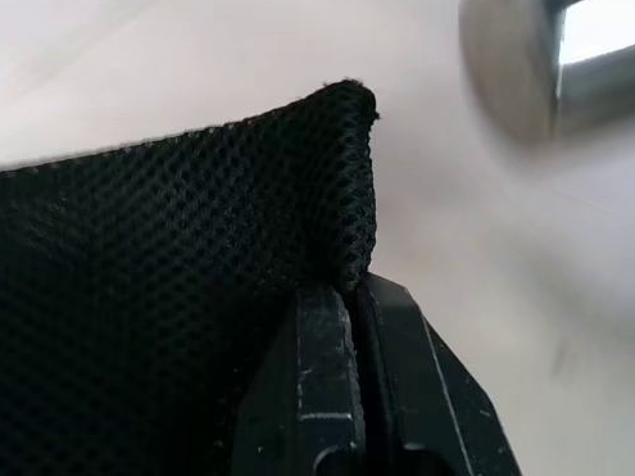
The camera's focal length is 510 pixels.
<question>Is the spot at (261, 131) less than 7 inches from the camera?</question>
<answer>Yes.</answer>
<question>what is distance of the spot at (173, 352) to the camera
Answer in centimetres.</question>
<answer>9.5</answer>
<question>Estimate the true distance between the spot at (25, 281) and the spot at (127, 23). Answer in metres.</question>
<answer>0.136</answer>
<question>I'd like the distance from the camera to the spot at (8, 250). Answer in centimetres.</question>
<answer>10.9</answer>
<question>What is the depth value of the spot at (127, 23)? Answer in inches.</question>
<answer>7.9</answer>
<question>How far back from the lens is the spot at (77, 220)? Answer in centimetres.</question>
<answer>11.0</answer>
